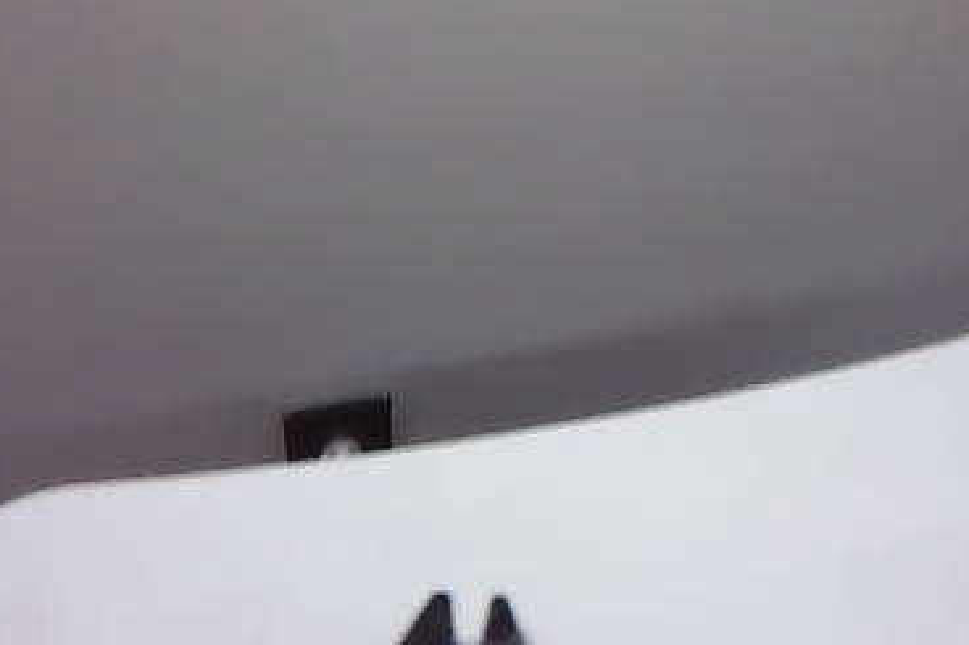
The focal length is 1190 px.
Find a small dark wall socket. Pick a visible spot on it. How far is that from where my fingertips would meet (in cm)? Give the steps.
Where the fingertips would meet: pixel (463, 642), depth ~ 9.5 cm
Small dark wall socket: pixel (333, 430), depth ~ 96.5 cm
Ahead = object depth - fingertip depth = 96.5 - 9.5 = 87.0 cm
Right of the fingertips ~ -19.0 cm
Down from the fingertips ~ 17.7 cm
Total distance = sqrt(ahead**2 + right**2 + down**2) = sqrt(87.0**2 + (-19.0)**2 + 17.7**2) = 90.8 cm
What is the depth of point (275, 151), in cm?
82.1
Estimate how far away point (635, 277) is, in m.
0.987
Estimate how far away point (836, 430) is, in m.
0.577
